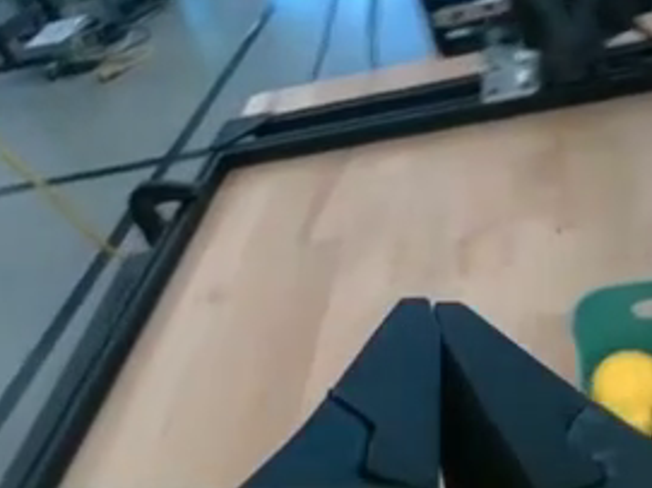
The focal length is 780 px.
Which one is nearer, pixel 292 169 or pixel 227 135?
pixel 292 169

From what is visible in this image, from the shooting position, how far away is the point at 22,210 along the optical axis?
111.66 inches

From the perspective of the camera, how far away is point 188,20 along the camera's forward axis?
4.141m

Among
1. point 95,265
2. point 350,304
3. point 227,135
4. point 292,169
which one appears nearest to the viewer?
point 350,304

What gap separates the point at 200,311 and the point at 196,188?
0.172 m

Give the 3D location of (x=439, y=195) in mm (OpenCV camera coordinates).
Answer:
(96, -41, 654)

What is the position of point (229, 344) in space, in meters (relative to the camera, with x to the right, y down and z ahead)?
(-0.070, 0.074, 0.583)

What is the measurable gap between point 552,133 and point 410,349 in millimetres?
624

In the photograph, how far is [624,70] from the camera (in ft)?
2.241

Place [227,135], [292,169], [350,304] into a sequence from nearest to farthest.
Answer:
[350,304], [292,169], [227,135]

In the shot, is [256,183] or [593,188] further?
[256,183]

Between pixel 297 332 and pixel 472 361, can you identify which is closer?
pixel 472 361

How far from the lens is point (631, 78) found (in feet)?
2.224

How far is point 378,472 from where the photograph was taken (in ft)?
0.206

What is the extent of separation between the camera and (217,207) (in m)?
0.756

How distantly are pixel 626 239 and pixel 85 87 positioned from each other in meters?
3.549

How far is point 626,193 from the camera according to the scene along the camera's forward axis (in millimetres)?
573

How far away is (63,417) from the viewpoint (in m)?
0.556

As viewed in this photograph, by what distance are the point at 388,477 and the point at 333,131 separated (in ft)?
2.385

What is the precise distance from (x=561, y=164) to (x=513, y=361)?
58.1 centimetres

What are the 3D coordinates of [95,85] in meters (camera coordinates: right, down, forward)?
(-1.092, -0.757, 3.728)

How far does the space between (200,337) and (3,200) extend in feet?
8.602

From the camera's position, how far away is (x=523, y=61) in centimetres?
75.0
